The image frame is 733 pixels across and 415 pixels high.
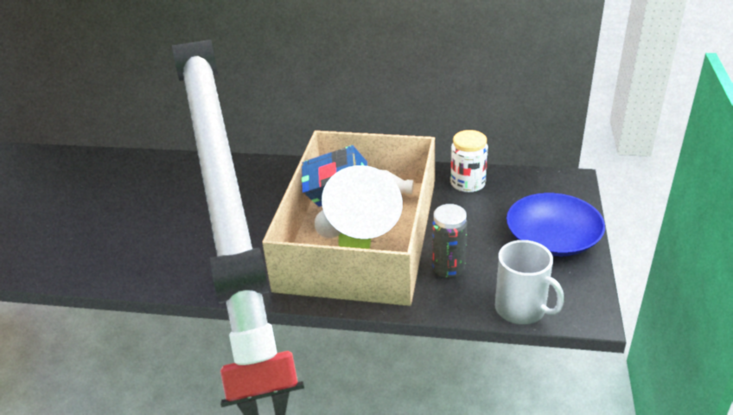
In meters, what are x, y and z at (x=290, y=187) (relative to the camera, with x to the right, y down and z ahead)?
(-0.148, -0.039, 1.366)

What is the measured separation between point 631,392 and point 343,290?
995mm

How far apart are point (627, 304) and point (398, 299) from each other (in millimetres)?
1117

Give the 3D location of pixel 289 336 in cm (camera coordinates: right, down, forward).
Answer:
(-22.6, 37.8, 206.7)

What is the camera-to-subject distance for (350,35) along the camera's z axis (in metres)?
1.793

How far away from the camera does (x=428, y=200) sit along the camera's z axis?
4.751ft

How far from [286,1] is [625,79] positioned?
58.43 inches

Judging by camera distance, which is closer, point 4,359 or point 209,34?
point 209,34

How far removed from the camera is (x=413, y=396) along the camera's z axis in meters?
1.875

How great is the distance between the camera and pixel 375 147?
4.997ft

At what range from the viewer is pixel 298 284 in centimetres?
128.1

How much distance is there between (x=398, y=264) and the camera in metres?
1.209

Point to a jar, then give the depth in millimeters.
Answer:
(449,240), 1253 millimeters

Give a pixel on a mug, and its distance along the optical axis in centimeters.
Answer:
(524, 289), 116.4 centimeters

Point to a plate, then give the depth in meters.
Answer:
(361, 201), 1.338 meters

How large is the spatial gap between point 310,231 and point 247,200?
19.0 cm

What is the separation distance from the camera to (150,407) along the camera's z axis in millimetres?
1888

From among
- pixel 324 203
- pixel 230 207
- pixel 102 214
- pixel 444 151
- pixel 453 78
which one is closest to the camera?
pixel 230 207

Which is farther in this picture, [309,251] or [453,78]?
[453,78]

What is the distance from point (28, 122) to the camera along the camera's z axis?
2.125 meters
